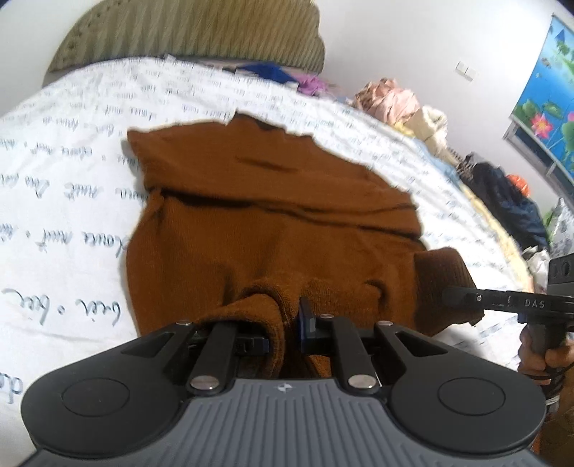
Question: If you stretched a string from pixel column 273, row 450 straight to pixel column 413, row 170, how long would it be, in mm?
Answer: approximately 701 mm

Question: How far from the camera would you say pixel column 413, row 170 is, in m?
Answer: approximately 0.618 m

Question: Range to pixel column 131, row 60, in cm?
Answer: approximately 51.0 cm

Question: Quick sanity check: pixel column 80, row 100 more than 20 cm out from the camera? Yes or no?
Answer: yes

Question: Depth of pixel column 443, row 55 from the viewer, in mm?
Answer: approximately 1507 mm

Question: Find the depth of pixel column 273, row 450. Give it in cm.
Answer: approximately 4.0 cm

